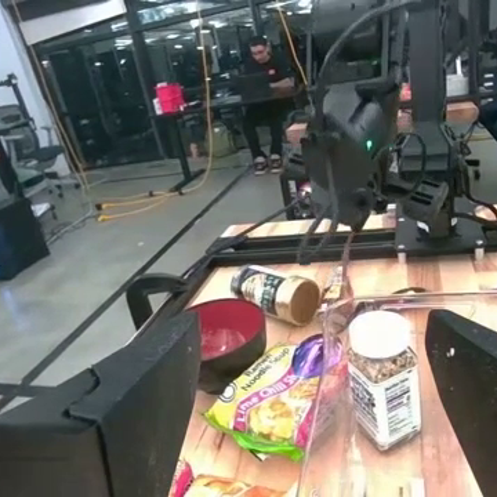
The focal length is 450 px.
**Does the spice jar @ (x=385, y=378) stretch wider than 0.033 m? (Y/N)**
Y

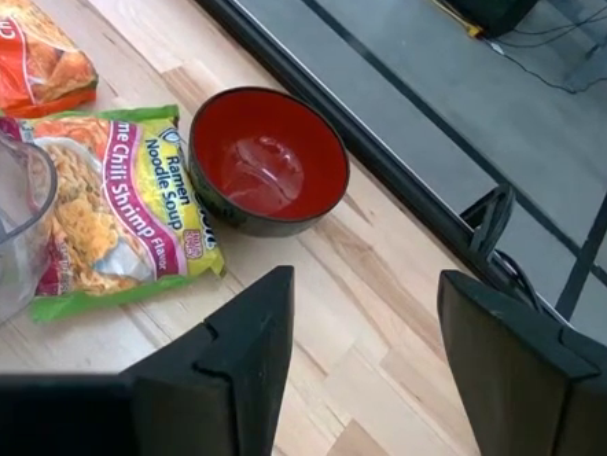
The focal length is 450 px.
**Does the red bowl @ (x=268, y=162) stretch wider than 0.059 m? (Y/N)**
Y

